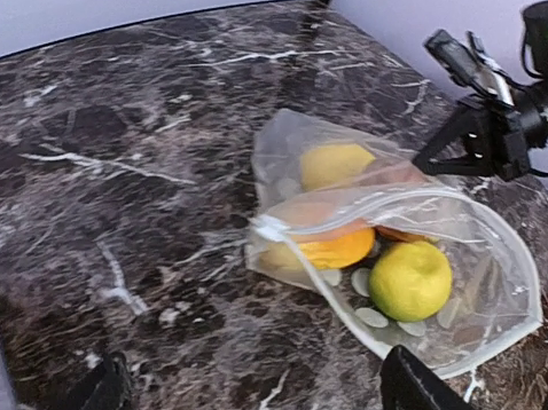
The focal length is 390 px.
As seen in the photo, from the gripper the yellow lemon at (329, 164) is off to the right.
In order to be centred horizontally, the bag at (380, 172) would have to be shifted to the left.
